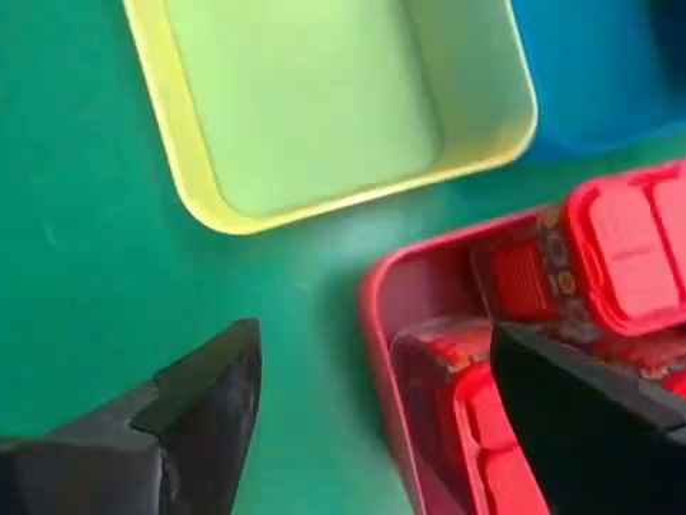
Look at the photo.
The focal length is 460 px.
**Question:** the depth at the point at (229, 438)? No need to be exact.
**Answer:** Looking through the camera, the point at (229, 438) is about 83mm away.

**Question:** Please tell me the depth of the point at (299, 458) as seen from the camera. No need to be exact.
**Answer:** The z-distance from the camera to the point at (299, 458) is 238mm.

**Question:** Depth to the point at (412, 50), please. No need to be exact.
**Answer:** The point at (412, 50) appears at a camera distance of 232mm.

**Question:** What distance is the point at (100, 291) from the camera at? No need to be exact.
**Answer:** The range from the camera to the point at (100, 291) is 220mm.

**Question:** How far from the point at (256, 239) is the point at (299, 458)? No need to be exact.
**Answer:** The vector from the point at (299, 458) to the point at (256, 239) has a length of 114mm.

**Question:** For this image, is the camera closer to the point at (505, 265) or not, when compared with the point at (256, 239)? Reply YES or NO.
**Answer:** YES.

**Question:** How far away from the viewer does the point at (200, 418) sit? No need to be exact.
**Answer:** In this image, the depth of the point at (200, 418) is roughly 71mm.

